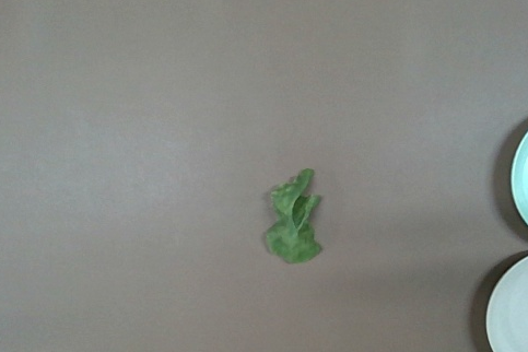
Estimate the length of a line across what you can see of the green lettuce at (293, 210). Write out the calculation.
Physical size ≈ 11.4 cm
Opposite edges: (293, 178), (293, 262)
Apparent size = 262 - 178 = 84 px
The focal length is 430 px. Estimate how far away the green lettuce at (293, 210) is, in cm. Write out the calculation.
Depth = focal length * physical size / apparent size = 430 * 11.4 / 84 = 58.4 cm
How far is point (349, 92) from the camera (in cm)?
57.8
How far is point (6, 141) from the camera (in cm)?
58.5
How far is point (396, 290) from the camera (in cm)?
60.0
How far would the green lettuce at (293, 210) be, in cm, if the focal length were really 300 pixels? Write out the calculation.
Depth = focal length * physical size / apparent size = 300 * 11.4 / 84 = 40.7 cm
